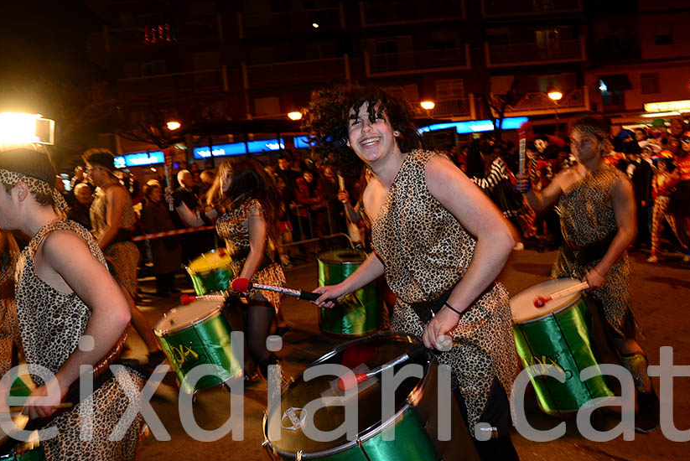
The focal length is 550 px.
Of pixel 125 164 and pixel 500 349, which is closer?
pixel 500 349

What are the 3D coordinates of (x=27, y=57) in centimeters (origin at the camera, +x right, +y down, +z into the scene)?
(-1499, -817, 2593)

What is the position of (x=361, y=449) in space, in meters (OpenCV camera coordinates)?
(0.05, 0.67, 1.68)

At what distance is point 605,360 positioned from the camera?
11.1 ft

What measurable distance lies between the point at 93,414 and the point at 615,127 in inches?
1413

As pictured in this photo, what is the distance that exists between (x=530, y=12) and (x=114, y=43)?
85.7 feet

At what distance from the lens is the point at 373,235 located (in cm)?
241

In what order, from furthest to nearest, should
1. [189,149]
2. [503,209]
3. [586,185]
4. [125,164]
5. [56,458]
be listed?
[125,164] → [189,149] → [503,209] → [586,185] → [56,458]

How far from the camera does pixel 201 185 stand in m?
12.5

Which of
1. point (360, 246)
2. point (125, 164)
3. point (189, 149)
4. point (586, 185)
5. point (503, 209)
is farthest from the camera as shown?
point (125, 164)

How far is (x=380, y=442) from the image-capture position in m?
1.69

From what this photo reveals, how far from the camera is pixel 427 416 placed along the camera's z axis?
1765 millimetres

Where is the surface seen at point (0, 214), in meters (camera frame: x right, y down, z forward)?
(-1.38, -0.06, 2.19)

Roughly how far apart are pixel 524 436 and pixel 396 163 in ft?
7.99

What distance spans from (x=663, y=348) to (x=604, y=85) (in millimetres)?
33090

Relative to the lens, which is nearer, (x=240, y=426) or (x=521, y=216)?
(x=240, y=426)

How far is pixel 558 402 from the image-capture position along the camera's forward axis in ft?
11.4

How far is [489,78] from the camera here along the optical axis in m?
33.6

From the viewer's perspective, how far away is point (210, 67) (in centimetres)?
3497

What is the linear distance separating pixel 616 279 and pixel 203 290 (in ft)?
11.7

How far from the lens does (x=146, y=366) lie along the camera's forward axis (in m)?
2.44

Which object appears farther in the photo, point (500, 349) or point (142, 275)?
point (142, 275)

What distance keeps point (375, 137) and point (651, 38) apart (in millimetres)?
39558
